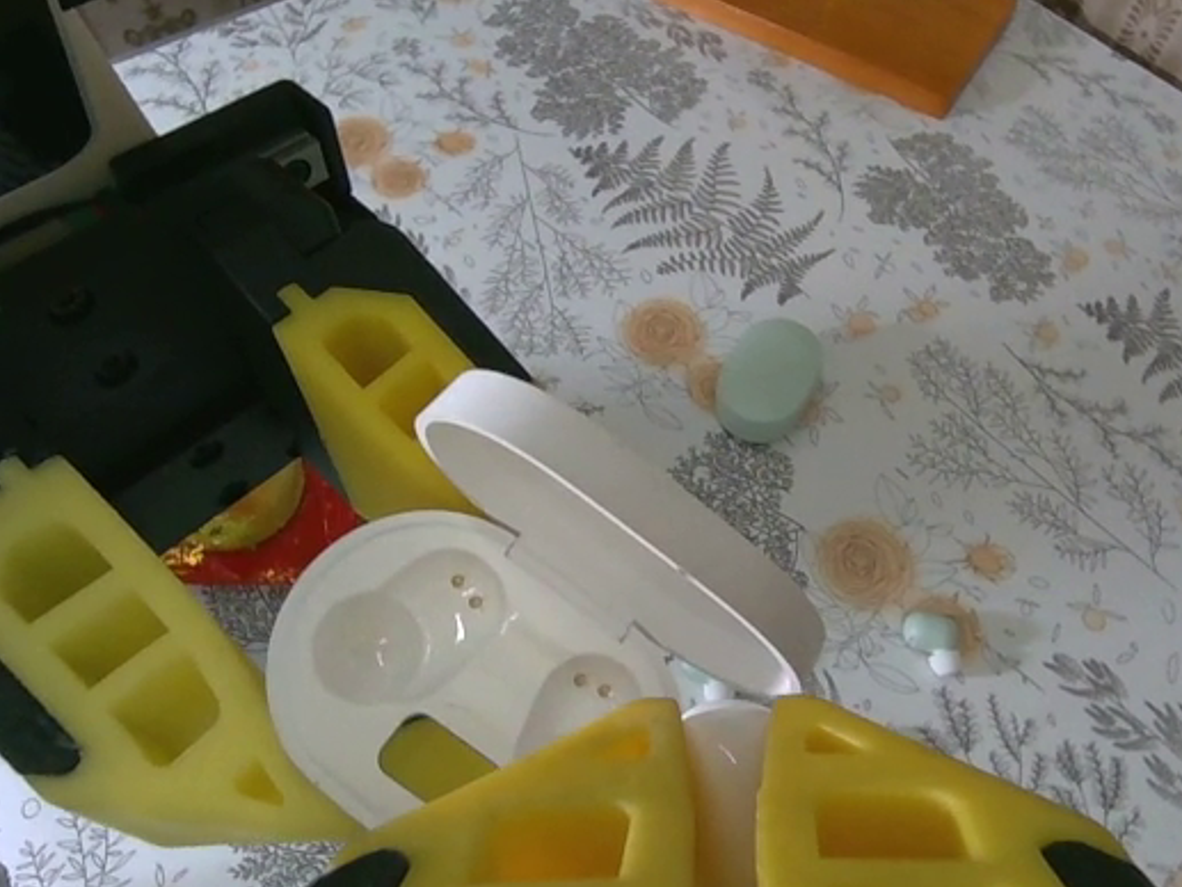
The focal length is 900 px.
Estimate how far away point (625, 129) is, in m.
0.515
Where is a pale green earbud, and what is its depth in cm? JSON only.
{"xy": [931, 636], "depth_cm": 35.1}
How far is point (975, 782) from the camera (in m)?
0.071
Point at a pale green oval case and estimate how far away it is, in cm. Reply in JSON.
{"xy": [769, 378], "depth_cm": 39.7}
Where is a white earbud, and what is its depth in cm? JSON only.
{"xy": [728, 808], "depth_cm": 8.0}
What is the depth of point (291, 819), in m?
0.111
